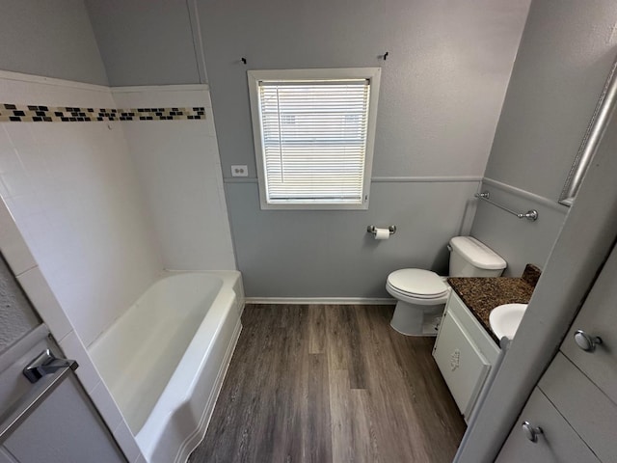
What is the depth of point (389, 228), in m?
1.988
